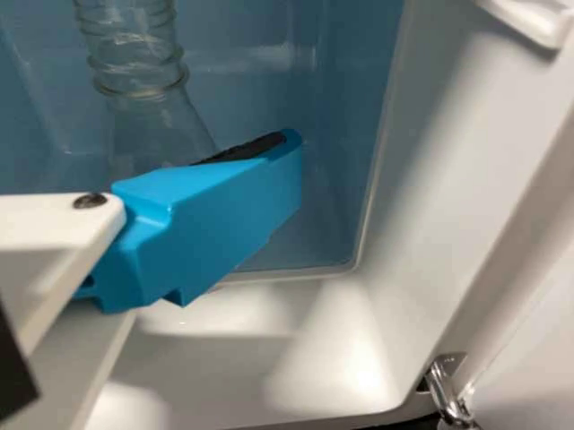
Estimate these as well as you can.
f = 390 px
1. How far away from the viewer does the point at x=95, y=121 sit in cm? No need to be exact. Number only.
28
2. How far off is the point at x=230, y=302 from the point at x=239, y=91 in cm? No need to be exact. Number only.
15
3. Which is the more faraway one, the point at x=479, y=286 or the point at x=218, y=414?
point at x=218, y=414
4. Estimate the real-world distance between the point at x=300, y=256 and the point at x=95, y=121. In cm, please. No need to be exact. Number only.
18
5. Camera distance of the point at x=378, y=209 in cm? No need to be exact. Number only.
19
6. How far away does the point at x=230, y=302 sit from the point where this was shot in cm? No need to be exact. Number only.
22
